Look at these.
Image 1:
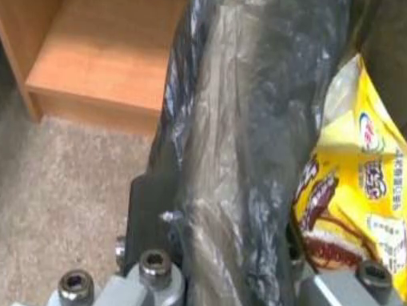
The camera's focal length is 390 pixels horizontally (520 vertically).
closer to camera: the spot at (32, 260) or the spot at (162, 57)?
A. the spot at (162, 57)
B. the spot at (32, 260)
B. the spot at (32, 260)
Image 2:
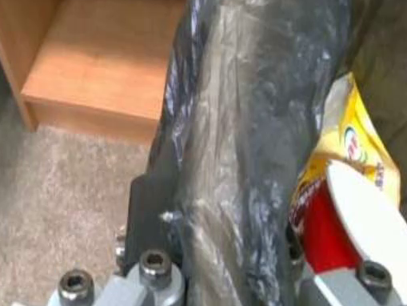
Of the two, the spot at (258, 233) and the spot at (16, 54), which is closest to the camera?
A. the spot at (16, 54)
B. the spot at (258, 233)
B. the spot at (258, 233)
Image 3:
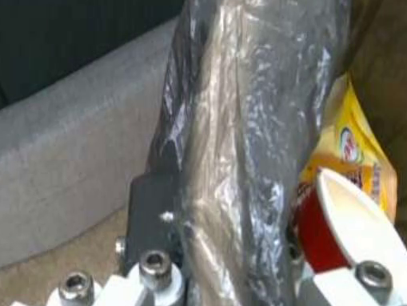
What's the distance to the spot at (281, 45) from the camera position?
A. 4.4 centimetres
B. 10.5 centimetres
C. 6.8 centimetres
B. 10.5 centimetres
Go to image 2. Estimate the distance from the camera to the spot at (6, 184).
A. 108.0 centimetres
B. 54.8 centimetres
B. 54.8 centimetres
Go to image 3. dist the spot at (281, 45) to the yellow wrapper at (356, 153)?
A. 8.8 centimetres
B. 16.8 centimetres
B. 16.8 centimetres
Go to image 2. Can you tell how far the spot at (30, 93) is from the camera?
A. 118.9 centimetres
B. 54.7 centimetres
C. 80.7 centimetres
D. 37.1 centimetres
B. 54.7 centimetres
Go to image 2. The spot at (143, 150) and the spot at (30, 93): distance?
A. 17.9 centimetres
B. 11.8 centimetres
A. 17.9 centimetres
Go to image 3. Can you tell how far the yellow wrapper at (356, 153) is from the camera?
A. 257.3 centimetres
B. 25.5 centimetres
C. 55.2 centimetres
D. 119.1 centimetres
B. 25.5 centimetres
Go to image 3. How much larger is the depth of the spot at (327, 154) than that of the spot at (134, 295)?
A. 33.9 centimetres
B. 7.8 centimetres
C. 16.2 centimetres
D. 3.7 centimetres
C. 16.2 centimetres
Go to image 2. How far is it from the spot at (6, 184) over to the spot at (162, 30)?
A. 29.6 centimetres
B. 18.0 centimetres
A. 29.6 centimetres
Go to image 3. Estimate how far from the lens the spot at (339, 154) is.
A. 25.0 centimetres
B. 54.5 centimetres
A. 25.0 centimetres
